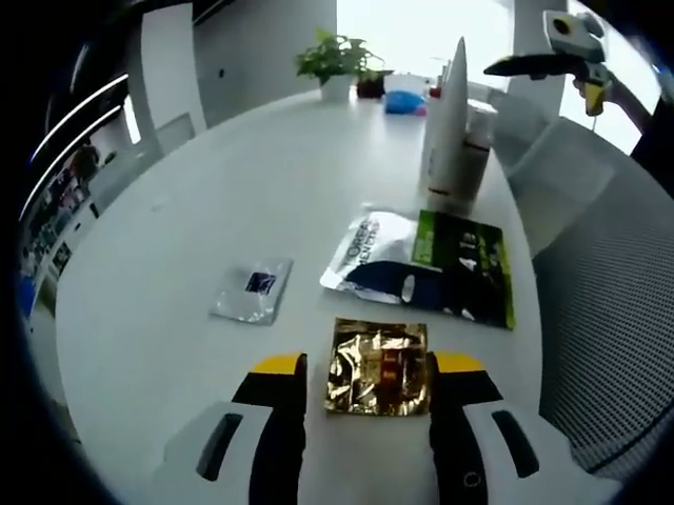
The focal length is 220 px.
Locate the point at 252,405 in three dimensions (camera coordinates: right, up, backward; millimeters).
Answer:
(-38, -53, -61)

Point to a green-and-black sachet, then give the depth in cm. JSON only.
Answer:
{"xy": [463, 271], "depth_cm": 17.2}

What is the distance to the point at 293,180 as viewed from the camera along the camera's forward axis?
11.31 inches

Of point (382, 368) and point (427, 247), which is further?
point (427, 247)

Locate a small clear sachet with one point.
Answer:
(251, 291)

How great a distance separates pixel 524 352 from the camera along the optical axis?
0.403 ft

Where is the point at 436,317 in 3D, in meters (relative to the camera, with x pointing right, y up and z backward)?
(0.055, -0.042, -0.150)

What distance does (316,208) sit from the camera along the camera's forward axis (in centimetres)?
23.9

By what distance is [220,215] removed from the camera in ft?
0.805

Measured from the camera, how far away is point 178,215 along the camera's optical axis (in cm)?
25.9

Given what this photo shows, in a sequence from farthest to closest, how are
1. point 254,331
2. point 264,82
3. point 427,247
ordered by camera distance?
point 264,82 > point 427,247 > point 254,331

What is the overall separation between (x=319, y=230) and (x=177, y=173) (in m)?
0.500

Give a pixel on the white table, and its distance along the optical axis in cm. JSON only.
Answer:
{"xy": [211, 189], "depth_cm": 29.7}

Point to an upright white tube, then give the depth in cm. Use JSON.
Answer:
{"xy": [448, 116], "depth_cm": 14.1}

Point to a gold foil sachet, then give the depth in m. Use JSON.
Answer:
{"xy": [377, 366], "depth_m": 0.124}

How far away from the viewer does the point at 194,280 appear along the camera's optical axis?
0.581 ft

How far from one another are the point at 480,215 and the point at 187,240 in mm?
354

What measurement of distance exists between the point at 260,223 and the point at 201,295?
101 mm

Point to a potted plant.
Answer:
(335,58)

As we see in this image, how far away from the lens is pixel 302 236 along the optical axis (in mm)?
210

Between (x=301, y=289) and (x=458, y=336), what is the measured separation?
122 millimetres

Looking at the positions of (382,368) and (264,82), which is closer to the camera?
(382,368)

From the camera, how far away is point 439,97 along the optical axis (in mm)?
156
